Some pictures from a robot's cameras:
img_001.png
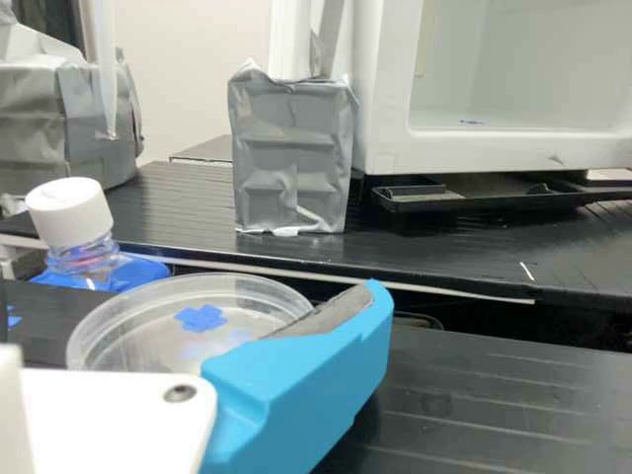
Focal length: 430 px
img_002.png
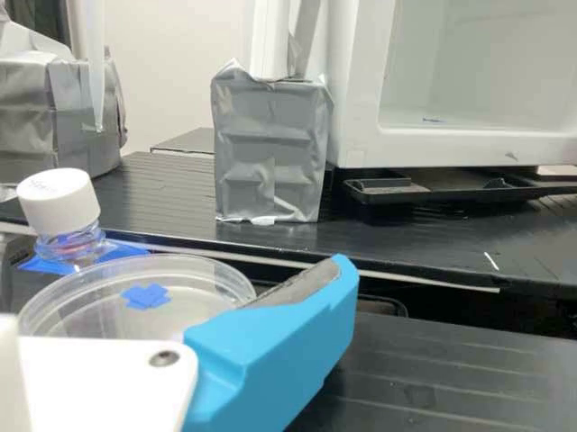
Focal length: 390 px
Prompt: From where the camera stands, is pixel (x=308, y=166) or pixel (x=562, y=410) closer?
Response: pixel (x=562, y=410)

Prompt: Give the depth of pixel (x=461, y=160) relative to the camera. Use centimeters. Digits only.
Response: 39.4

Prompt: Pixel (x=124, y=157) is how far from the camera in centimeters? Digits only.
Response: 51.7

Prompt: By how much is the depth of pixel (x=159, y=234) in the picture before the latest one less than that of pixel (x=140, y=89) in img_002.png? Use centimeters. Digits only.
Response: 86.8

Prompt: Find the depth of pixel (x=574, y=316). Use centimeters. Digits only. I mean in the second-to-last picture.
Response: 29.4

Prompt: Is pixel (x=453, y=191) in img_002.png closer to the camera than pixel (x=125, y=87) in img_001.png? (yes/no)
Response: yes

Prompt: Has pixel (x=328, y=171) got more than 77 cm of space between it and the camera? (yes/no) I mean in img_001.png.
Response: no

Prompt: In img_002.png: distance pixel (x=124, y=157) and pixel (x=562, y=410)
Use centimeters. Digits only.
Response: 51.0

